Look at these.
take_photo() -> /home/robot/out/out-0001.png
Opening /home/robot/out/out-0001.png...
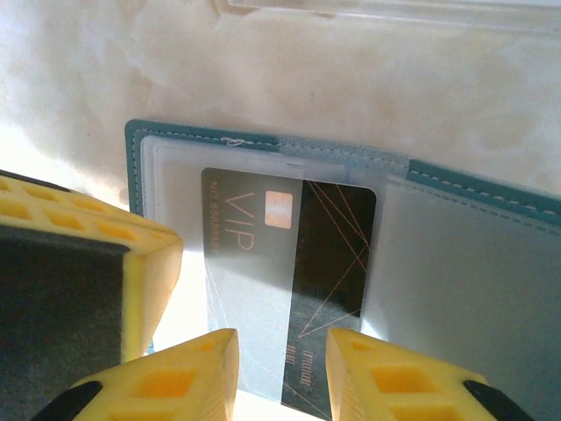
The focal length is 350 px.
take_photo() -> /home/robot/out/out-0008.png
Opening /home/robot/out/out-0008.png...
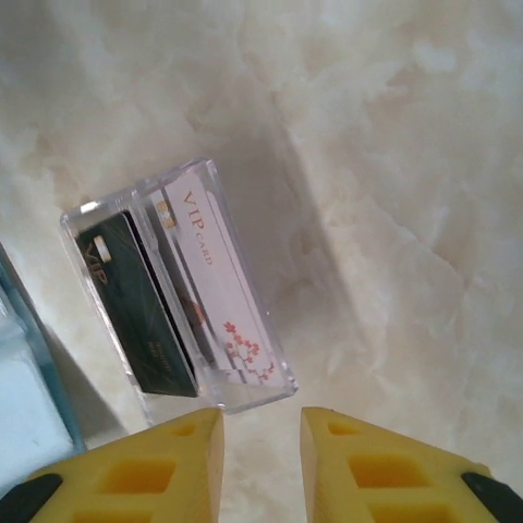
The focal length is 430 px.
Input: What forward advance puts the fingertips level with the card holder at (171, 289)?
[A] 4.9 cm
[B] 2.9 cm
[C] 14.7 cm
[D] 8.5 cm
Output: [D] 8.5 cm
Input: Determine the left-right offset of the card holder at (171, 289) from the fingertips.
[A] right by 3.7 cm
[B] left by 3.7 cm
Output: [B] left by 3.7 cm
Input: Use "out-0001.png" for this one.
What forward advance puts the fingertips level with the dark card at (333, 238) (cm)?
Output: 2.1 cm
